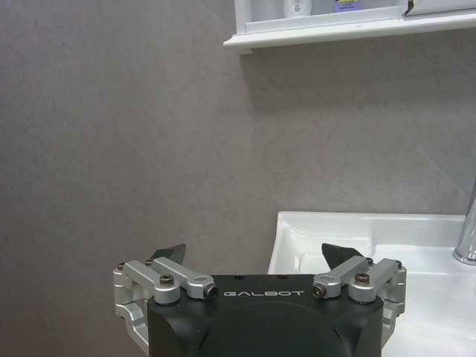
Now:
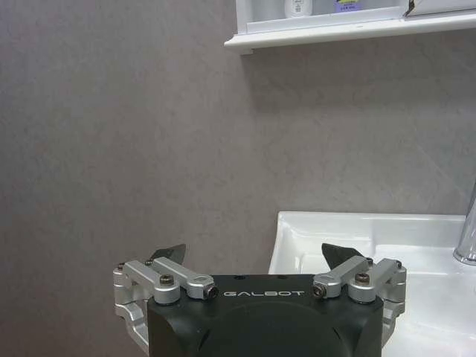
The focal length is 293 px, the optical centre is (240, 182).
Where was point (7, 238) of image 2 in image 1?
[6, 238]
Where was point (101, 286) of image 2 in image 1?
[101, 286]
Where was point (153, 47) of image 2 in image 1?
[152, 47]
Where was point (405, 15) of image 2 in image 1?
[404, 15]
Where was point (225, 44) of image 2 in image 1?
[224, 44]
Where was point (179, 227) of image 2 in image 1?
[179, 227]
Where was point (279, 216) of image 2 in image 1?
[278, 216]
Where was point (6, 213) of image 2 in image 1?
[5, 214]
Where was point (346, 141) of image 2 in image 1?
[346, 141]
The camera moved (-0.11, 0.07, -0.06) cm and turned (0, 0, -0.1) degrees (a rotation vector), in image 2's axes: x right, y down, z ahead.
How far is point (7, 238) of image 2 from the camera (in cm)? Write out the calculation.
Match in image 1: (6, 238)
Lens distortion: small
Corrected for the turn = (6, 238) rotated by (0, 0, 0.1) degrees = (6, 238)
Disparity in x = 6 - 7 = -1 px, too small to triangulate
Depth by eye ≈ 96.1 cm
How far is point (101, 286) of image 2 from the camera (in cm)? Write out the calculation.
Match in image 1: (101, 286)
Lens distortion: small
Corrected for the turn = (101, 286) rotated by (0, 0, 0.1) degrees = (101, 286)
Disparity in x = 101 - 101 = 0 px, too small to triangulate
Depth by eye ≈ 94.8 cm
